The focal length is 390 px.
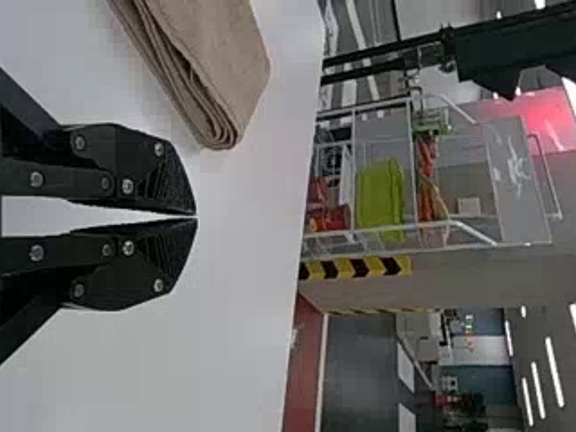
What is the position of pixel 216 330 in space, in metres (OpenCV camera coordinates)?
(-0.076, 0.123, 0.431)

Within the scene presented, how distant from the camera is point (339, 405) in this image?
10.996 feet

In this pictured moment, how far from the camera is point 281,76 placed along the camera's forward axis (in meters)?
0.675

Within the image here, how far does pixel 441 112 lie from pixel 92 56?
1.819 m

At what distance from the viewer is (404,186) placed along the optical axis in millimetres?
1992

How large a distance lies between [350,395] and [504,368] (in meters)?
8.765

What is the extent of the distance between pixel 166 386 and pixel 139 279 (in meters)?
0.235

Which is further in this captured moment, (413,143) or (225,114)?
(413,143)

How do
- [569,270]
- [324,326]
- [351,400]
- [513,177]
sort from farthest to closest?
[351,400] > [324,326] > [569,270] > [513,177]

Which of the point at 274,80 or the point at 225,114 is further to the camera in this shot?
the point at 274,80

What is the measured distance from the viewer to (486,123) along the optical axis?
193.2cm

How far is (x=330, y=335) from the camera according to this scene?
3362 millimetres

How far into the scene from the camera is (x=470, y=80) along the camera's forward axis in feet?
6.671

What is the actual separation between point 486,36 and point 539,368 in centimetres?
834.2

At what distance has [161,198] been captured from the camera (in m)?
0.174

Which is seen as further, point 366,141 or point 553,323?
point 553,323

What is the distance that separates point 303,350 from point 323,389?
47.3 centimetres

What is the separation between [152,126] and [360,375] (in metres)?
4.178

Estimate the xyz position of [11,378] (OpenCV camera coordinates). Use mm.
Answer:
(-160, 95, 244)

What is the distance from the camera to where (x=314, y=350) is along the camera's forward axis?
117.87 inches

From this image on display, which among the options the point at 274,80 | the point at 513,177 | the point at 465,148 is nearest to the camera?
the point at 274,80

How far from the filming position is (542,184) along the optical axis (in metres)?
2.016

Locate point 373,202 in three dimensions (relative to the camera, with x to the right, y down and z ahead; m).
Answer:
(0.383, -0.060, 1.718)
